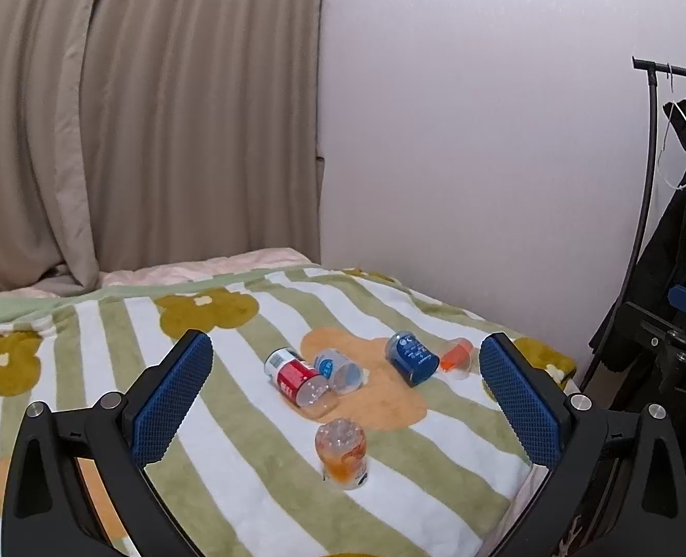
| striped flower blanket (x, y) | (x=88, y=360) |
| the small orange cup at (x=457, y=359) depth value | 57.0 centimeters |
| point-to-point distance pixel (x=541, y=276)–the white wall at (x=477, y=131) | 43.2 centimeters |
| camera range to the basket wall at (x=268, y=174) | not in the image |
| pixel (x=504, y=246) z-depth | 80.5 centimeters |
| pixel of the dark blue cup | (x=413, y=357) |
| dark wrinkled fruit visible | no |
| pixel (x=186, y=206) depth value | 102.9 centimeters |
